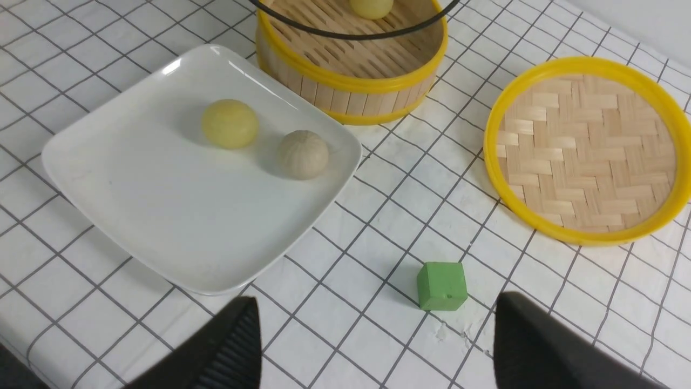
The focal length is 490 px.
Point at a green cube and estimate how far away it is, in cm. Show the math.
Location: (442, 292)
Edges: (417, 286), (466, 286)
Apparent size = 466 - 417 = 49 px
Actual size: about 4.3 cm
Depth = focal length * actual size / apparent size = 490 * 4.3 / 49 = 43.0 cm
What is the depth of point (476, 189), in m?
0.530
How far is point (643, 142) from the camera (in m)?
0.546
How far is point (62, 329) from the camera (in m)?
0.387
